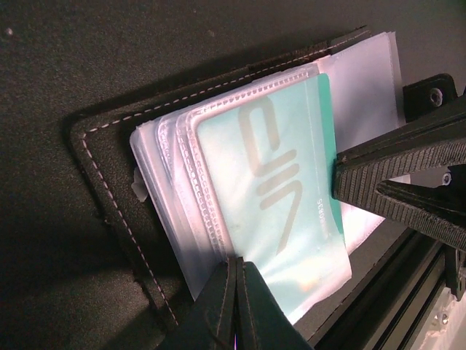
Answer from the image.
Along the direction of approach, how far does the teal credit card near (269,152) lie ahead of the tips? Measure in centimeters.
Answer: 1.9 cm
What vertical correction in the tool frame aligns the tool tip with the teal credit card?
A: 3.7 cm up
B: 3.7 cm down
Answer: A: 3.7 cm up
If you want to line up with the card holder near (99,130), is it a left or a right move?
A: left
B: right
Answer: A: left
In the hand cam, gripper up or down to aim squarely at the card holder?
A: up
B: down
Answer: A: up
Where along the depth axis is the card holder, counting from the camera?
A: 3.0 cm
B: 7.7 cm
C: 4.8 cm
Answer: B: 7.7 cm
